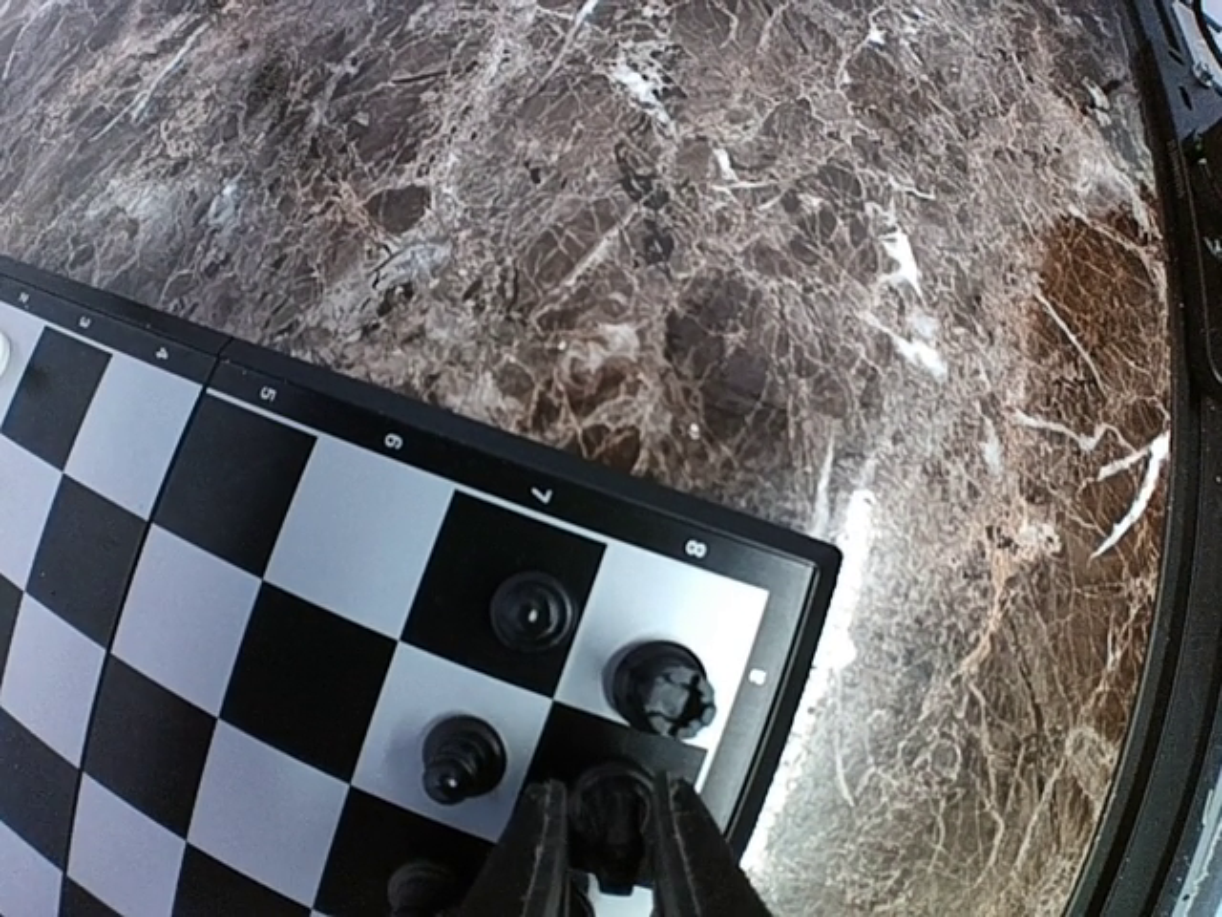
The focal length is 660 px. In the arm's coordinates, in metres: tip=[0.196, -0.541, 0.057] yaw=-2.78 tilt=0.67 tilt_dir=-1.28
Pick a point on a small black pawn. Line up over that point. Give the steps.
Small black pawn: at (464, 749)
Where the gripper would land: (602, 776)
Offset right in the picture ≈ -0.025 m
Offset up in the picture ≈ 0.006 m
Picture right, in the arm's axes = (cos(yaw), sin(yaw)) = (cos(-2.78), sin(-2.78)) = (-0.935, -0.354)
Picture up, in the arm's axes = (-sin(yaw), cos(yaw)) = (0.354, -0.935)
Move = offset right * picture right + offset up * picture up = -0.025 * (-0.935, -0.354) + 0.006 * (0.354, -0.935) = (0.025, 0.003) m
Goal = tip + move = (0.196, -0.541) + (0.025, 0.003) = (0.221, -0.538) m
Distance to move = sqrt(0.025^2 + 0.003^2) = 0.025 m
Lined up before moving (within 0.02 m)? 0.025 >= 0.02, so no
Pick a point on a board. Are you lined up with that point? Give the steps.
Board: at (256, 545)
Where the gripper would land: (602, 776)
Offset right in the picture ≈ -0.070 m
Offset up in the picture ≈ 0.044 m
Picture right, in the arm's axes = (cos(yaw), sin(yaw)) = (cos(-2.78), sin(-2.78)) = (-0.935, -0.354)
Picture up, in the arm's axes = (-sin(yaw), cos(yaw)) = (0.354, -0.935)
Move = offset right * picture right + offset up * picture up = -0.070 * (-0.935, -0.354) + 0.044 * (0.354, -0.935) = (0.081, -0.016) m
Goal = tip + move = (0.196, -0.541) + (0.081, -0.016) = (0.277, -0.557) m
Distance to move = sqrt(0.081^2 + (-0.016)^2) = 0.083 m
Lined up (within 0.02 m)? 0.083 >= 0.02, so no
